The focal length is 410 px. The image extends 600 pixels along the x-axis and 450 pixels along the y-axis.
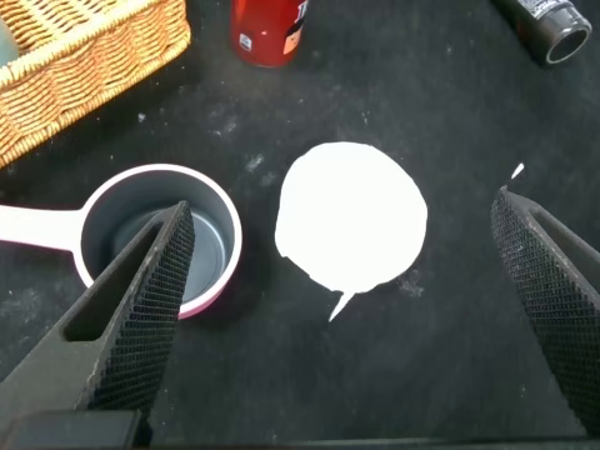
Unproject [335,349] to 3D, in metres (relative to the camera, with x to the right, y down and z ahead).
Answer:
(0.024, 0.083, 0.270)

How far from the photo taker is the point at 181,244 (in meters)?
0.11

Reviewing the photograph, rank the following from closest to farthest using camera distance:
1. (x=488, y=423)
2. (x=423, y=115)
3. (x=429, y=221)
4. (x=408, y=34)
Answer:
(x=488, y=423), (x=429, y=221), (x=423, y=115), (x=408, y=34)

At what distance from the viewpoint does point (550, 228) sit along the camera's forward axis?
97 millimetres

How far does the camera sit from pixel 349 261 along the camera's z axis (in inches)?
10.17

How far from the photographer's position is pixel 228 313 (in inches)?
10.44

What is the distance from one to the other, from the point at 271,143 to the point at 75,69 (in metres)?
0.14

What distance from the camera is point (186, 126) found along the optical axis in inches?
12.03

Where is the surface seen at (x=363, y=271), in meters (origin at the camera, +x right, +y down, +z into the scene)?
(0.041, 0.030, 0.258)

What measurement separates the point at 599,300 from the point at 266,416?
0.696 feet

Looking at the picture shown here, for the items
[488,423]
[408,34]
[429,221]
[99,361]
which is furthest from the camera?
[408,34]

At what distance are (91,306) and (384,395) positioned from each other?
23.0 cm

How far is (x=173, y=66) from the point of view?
0.32 meters

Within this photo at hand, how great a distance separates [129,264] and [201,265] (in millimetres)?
182

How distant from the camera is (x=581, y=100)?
0.41 metres

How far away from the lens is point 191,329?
25.7 cm

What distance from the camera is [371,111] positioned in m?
0.35

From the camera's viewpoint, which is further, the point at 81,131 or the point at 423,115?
the point at 423,115

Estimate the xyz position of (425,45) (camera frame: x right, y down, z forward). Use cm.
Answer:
(12.2, -17.4, 38.6)

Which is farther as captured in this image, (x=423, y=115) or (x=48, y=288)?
(x=423, y=115)

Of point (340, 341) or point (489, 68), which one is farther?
point (489, 68)

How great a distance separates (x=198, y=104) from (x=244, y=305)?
0.521 feet

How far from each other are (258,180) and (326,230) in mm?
72
